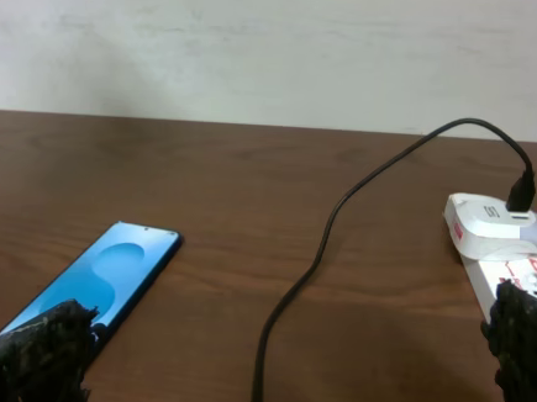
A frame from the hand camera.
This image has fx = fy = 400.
the phone sideways distance from gripper: 140 millimeters left.
sensor-to-phone distance: 324 millimeters.
